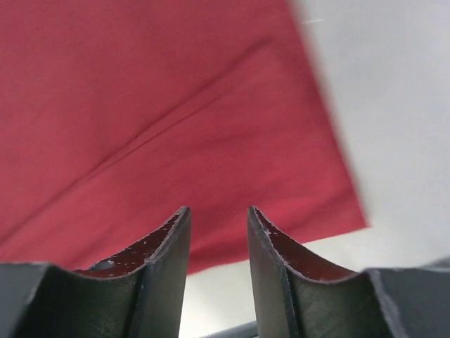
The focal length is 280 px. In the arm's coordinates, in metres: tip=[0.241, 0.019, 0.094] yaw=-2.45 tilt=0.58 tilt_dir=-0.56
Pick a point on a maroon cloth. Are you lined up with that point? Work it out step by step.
Maroon cloth: at (144, 109)
Where the gripper would land: (240, 164)
Error right in the picture: about -0.078 m
Error up in the picture: about 0.042 m
Picture right, in the arm's axes = (cos(yaw), sin(yaw)) = (cos(-2.45), sin(-2.45)) = (-0.770, -0.638)
Picture up, in the arm's axes = (-sin(yaw), cos(yaw)) = (0.638, -0.770)
Move = error right * picture right + error up * picture up = -0.078 * (-0.770, -0.638) + 0.042 * (0.638, -0.770) = (0.087, 0.017) m
Goal = tip + move = (0.241, 0.019) + (0.087, 0.017) = (0.328, 0.036) m
Distance to move = sqrt(0.087^2 + 0.017^2) = 0.089 m
Lined up (within 0.02 m)? 0.089 >= 0.02, so no
